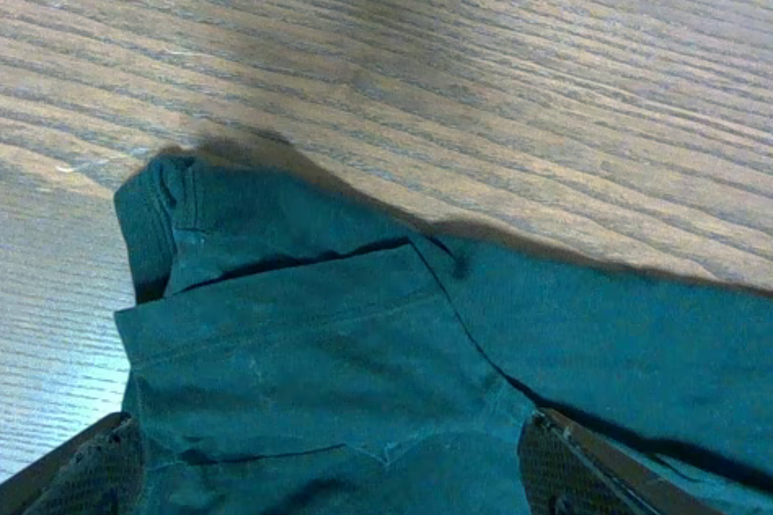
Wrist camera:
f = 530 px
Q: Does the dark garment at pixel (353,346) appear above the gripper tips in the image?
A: Yes.
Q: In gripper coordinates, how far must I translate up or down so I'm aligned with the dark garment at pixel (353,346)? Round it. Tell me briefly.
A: You'd move 3in down.
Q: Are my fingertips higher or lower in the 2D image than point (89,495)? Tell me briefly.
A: The fingertips are higher in the 2D image.
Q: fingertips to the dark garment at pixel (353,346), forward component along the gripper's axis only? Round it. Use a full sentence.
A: The dark garment at pixel (353,346) lies ahead of the gripper tips, along the gripper axis, by 5in.
